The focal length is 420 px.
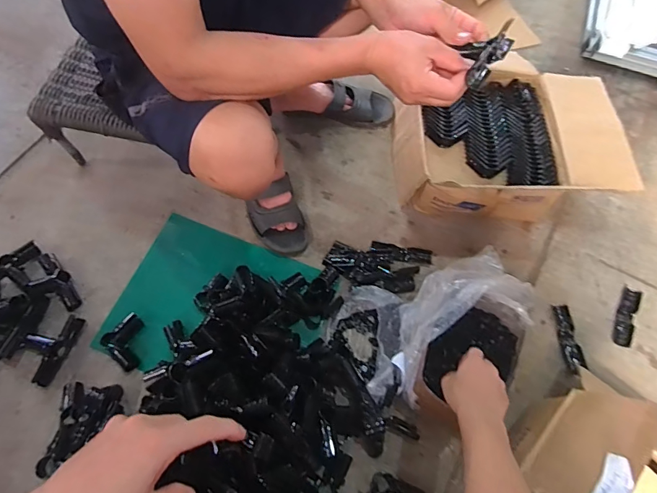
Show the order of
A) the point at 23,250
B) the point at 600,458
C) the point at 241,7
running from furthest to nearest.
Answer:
the point at 23,250, the point at 241,7, the point at 600,458

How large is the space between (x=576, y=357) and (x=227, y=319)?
650mm

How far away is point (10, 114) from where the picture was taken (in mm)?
970

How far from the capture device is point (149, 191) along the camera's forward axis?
3.007ft

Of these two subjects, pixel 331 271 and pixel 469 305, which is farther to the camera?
pixel 331 271

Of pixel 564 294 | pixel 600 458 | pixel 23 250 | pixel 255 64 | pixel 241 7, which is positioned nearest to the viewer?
pixel 255 64

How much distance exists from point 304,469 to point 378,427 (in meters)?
0.138

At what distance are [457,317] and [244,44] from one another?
0.560 meters

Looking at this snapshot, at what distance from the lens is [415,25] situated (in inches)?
22.33

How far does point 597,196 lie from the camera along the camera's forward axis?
1.006 meters

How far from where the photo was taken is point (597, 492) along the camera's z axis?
56.3 cm

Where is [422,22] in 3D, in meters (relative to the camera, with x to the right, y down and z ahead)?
(0.128, -0.310, 0.564)

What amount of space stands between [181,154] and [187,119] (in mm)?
47

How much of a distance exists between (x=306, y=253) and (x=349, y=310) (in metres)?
0.154

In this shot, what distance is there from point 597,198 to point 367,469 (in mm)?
772

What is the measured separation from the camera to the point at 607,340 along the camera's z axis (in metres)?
0.885

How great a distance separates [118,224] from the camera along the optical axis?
88.1cm

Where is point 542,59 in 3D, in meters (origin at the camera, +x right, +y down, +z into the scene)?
(0.595, -0.533, 1.197)

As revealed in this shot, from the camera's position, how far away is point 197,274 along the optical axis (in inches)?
33.45

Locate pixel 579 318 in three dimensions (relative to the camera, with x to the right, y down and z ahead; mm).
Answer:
(491, 138, 899)

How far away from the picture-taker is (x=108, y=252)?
33.66 inches

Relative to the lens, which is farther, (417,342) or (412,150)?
(412,150)
